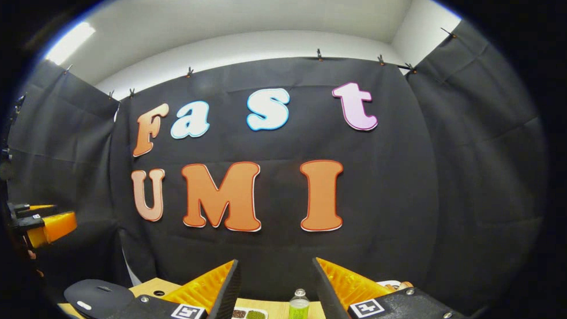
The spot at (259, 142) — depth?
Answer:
It's 760 millimeters away.
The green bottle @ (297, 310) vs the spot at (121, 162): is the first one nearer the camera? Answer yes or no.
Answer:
Yes.
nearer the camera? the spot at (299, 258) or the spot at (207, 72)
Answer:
The spot at (299, 258) is nearer the lens.
